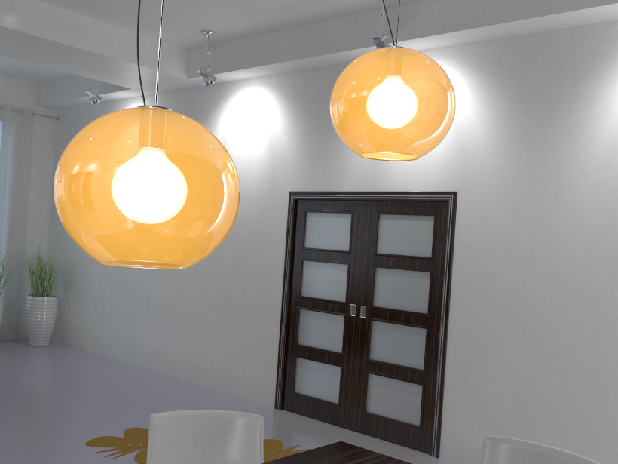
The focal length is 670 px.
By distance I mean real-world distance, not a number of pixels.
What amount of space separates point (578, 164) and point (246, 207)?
3.25 m

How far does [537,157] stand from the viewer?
15.7 feet

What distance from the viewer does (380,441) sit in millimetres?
5479

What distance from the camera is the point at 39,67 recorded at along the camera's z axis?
8144 millimetres

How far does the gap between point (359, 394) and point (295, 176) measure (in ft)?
6.83

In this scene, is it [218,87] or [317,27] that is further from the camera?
[218,87]

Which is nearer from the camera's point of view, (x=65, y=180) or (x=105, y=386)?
(x=65, y=180)

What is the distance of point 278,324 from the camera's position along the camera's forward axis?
6.34 metres

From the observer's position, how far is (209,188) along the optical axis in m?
1.20

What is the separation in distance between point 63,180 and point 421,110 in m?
0.97

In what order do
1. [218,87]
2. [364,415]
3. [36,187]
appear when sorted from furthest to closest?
[36,187]
[218,87]
[364,415]

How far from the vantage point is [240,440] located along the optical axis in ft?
9.72

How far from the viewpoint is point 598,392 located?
4.43 metres

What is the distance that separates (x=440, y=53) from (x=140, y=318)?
4580 mm

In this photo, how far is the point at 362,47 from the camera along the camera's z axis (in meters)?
5.50

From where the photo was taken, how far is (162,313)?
24.7 ft

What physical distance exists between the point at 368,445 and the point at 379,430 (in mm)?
236

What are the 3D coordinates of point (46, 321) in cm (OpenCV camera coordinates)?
(-340, 115, 855)

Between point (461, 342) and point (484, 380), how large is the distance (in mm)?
320

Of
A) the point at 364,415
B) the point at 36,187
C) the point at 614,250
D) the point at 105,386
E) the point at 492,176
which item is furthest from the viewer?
the point at 36,187

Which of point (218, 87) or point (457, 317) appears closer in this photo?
point (457, 317)

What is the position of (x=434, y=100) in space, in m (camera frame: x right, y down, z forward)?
(0.33, -0.35, 1.79)

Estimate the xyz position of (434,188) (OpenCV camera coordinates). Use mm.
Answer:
(992, -339, 5324)
